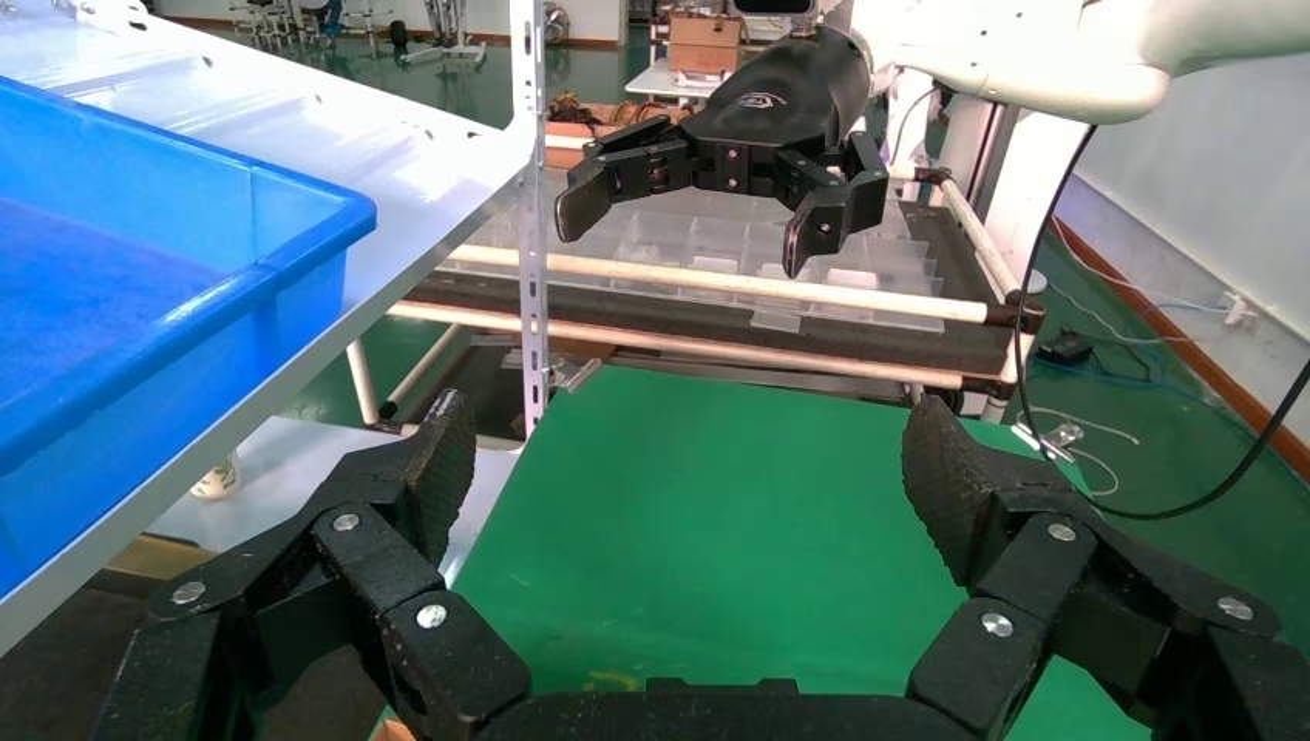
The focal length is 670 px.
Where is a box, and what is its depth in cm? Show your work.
Location: (702, 34)
Edges: (669, 44), (739, 44)
Span in the image = 739 − 669 = 70 px
Physical span ≈ 33.2 cm
Depth = focal length × physical span / span in the image = 670 × 33.2 / 70 = 317.8 cm
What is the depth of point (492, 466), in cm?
84.0
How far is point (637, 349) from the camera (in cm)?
104.8
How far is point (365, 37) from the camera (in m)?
5.261
